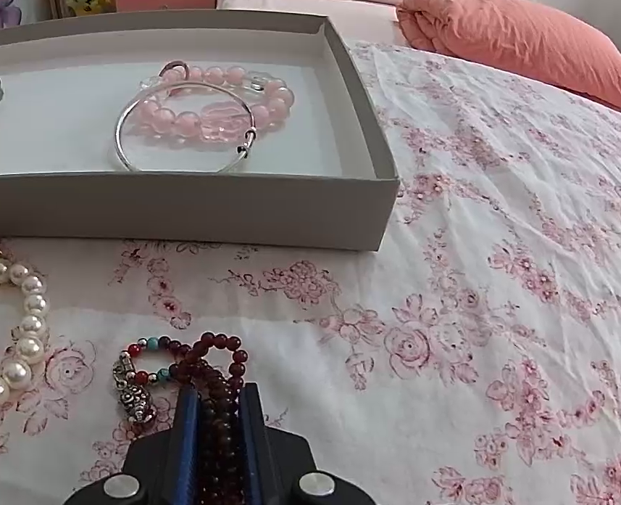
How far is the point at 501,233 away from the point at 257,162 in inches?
4.75

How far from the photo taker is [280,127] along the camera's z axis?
232 mm

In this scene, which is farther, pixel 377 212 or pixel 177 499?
pixel 377 212

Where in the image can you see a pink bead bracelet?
(212, 110)

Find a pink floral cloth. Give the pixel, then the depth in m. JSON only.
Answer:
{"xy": [546, 360], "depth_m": 0.154}

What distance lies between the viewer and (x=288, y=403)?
129 millimetres

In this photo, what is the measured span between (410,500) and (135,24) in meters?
0.332

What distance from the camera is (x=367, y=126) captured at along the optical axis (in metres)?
0.197

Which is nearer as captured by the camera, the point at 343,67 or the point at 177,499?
the point at 177,499

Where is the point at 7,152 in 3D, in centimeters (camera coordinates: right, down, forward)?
(-15.9, -5.8, 19.6)

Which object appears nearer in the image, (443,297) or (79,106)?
(443,297)

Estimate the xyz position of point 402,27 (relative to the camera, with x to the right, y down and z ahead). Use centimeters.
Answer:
(33.4, -73.8, 133.3)

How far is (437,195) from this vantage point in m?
0.213

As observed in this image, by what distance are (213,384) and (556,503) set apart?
121 mm

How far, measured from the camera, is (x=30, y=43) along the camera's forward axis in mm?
271

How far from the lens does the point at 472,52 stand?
3.233 feet

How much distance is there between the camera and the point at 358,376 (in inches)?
5.47

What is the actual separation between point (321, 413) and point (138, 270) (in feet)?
0.274

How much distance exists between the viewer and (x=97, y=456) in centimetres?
10.6

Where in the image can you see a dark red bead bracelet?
(219, 440)

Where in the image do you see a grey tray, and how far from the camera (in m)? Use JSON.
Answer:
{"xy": [89, 219], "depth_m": 0.152}
